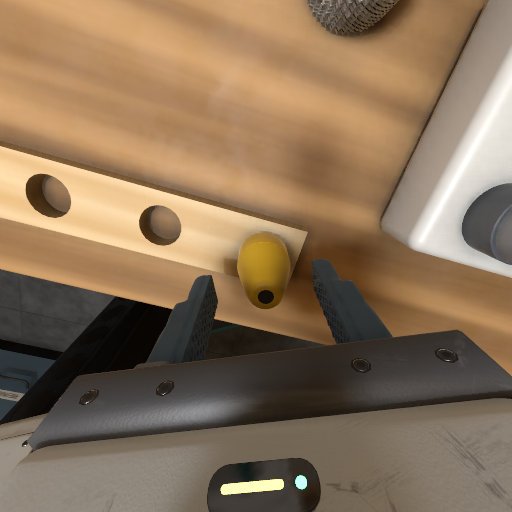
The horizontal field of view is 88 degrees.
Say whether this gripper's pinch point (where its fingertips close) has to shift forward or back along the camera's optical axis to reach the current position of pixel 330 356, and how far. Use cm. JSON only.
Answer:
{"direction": "back", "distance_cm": 9.3}

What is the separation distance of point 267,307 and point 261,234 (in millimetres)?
60

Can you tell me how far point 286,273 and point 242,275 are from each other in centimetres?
2.7

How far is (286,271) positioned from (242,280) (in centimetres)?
2.8

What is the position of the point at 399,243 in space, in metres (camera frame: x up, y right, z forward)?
(0.010, 0.120, 0.219)

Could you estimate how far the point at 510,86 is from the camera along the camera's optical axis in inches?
5.10

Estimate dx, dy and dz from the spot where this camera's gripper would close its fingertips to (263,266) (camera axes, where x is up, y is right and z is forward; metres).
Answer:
(0.010, 0.000, -0.010)

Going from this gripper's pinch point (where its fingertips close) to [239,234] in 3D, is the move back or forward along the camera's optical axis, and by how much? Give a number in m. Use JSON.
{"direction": "forward", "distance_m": 0.036}

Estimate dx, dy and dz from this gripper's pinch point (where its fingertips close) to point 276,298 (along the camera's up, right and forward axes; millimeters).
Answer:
(-8, 7, -16)

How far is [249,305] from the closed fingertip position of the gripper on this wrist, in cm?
8.6

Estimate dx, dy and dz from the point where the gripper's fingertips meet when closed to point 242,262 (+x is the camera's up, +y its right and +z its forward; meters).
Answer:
(0.012, -0.013, 0.006)

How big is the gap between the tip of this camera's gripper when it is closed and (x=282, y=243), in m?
0.039

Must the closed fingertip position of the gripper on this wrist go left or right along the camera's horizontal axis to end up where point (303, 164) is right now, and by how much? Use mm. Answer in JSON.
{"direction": "right", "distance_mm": 31}

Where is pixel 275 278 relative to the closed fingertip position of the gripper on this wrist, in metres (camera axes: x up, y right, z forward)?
(0.003, 0.006, -0.016)

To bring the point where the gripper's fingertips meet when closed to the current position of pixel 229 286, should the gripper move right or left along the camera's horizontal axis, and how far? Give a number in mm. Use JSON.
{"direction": "left", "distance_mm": 28}

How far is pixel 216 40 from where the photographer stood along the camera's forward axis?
0.166 m

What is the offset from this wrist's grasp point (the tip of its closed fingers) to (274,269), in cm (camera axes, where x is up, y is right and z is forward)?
(0.8, 0.6, -1.1)

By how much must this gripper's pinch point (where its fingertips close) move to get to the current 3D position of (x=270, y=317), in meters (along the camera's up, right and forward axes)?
(-0.042, 0.009, 0.085)

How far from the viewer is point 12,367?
3.583ft

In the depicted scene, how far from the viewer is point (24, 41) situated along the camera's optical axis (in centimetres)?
16.6
